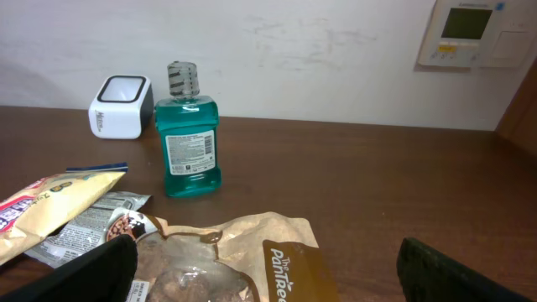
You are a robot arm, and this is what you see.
(1) Which way must the snack packet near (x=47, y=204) move to be centred horizontally in the photo, right or left?
Solution: Right
(2) In the picture, does the barcode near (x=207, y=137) sit to the left or to the right of the jaws of the gripper?
Solution: Left
(3) Would a leftward move of the gripper carry it away from the blue bottle?
Solution: No
(4) The barcode is the goal: which vertical direction on screen gets the snack packet there?
Solution: Up
(5) Does the snack packet need to move down or up in the image so that it reaches the blue bottle?
Solution: Up
